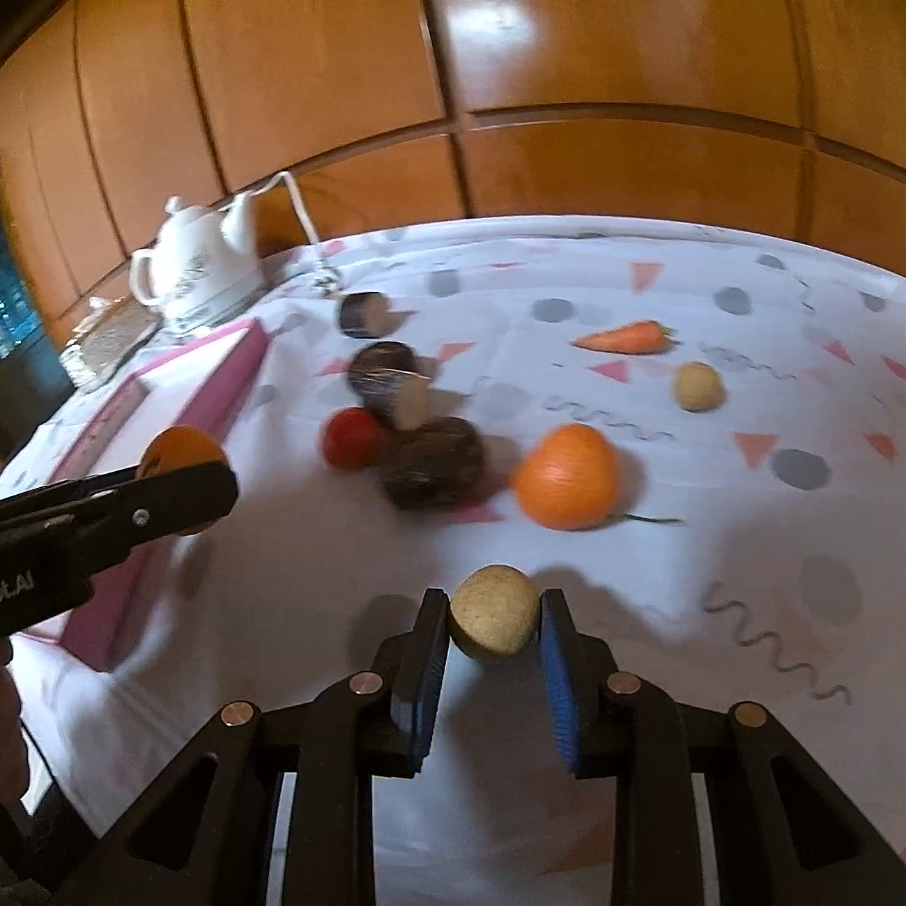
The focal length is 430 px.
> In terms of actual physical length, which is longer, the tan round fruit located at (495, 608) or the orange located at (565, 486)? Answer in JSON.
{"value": "orange"}
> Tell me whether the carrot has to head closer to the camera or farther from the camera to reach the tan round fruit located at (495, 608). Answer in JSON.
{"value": "closer"}
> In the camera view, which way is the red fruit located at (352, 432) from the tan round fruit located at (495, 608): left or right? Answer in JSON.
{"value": "left"}
